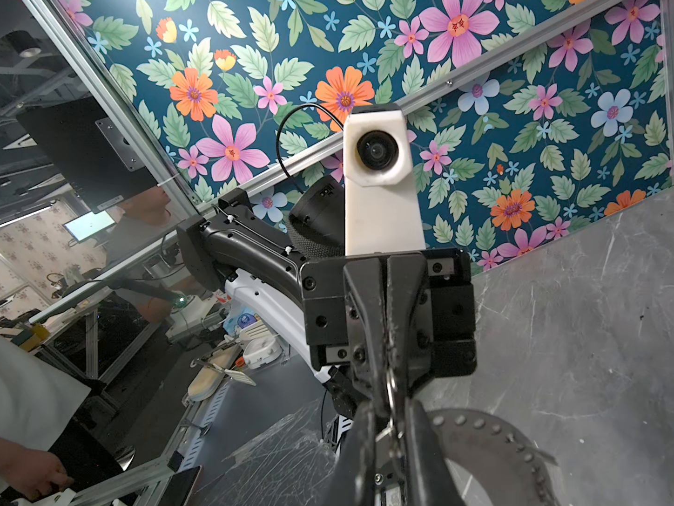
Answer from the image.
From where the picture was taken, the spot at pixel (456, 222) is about 71.0 cm away.
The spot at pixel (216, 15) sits 58.9 cm from the camera.
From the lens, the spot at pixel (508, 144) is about 62.2 cm away.
